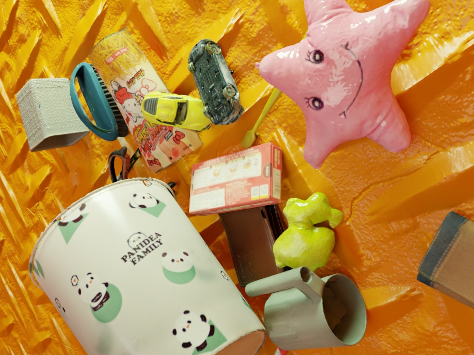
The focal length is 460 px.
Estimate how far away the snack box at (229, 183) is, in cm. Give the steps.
Opposite edges: (190, 187), (281, 172)
Physical size ≈ 12.6 cm
Apparent size = √((281 − 190)² + (187 − 172)²) = 92 px
Depth = focal length × physical size ÷ apparent size = 460 × 12.6 ÷ 92 = 63.0 cm
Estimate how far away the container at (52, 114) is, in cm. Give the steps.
Opposite edges: (43, 78), (62, 147)
Physical size ≈ 13.4 cm
Apparent size = √((62 − 43)² + (147 − 78)²) = 72 px
Depth = focal length × physical size ÷ apparent size = 460 × 13.4 ÷ 72 = 85.6 cm
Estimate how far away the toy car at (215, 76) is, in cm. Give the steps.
Opposite edges: (199, 40), (229, 124)
Physical size ≈ 12.0 cm
Apparent size = √((229 − 199)² + (124 − 40)²) = 89 px
Depth = focal length × physical size ÷ apparent size = 460 × 12.0 ÷ 89 = 62.0 cm
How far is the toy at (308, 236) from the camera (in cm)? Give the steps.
Opposite edges: (319, 192), (298, 267)
Physical size ≈ 9.7 cm
Apparent size = √((319 − 298)² + (267 − 192)²) = 78 px
Depth = focal length × physical size ÷ apparent size = 460 × 9.7 ÷ 78 = 57.2 cm
